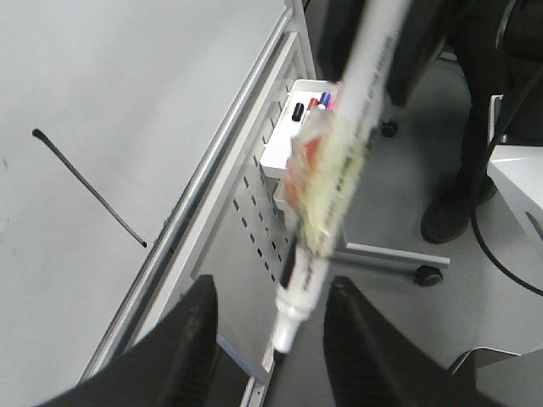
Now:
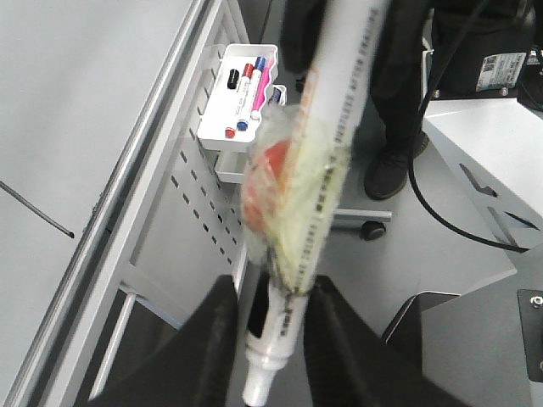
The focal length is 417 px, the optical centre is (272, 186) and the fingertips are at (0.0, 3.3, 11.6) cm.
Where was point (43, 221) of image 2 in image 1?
[121, 227]
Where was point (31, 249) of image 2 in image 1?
[110, 252]
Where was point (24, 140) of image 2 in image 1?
[114, 151]
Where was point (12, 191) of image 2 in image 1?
[98, 195]
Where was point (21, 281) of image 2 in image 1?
[98, 282]
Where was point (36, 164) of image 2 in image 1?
[122, 174]
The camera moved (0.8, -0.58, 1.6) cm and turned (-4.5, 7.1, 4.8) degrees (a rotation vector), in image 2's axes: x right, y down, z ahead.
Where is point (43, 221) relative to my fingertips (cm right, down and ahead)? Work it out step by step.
In image 1: (121, 227)
Lens distortion: small
Corrected for the turn = (121, 227) rotated by (4.5, -7.1, -4.8) degrees = (64, 211)
Shift in x = 64 - 43 = 21 px
Pixels from centre = 64 - 272 = -208 px
Depth = (focal length × move right - pixels from centre × move ahead) / shift = (417 × 0.8 - (-208) × 1.6) / 21 = (333.6 - (-332.8)) / 21 = 666.4 / 21 = 31.7 cm
Right of the camera ≈ -17.1 cm
Down from the camera ≈ 2.6 cm
From the fingertips = (right, down, depth) - fingertips = (-17.1, 2.6, 31.7) - (0.0, 3.3, 11.6) = (-17.1, -0.7, 20.1) cm
Between the fingers? no
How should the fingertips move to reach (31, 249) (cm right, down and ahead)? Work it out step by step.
In image 1: (110, 252)
Lens distortion: small, but there's too little parallax to triangulate reliably
Depth by eye ≈ 31.3 cm
Right of the camera ≈ -17.8 cm
Down from the camera ≈ 4.7 cm
From the fingertips = (right, down, depth) - fingertips = (-17.8, 4.7, 31.3) - (0.0, 3.3, 11.6) = (-17.8, 1.4, 19.7) cm
Between the fingers? no
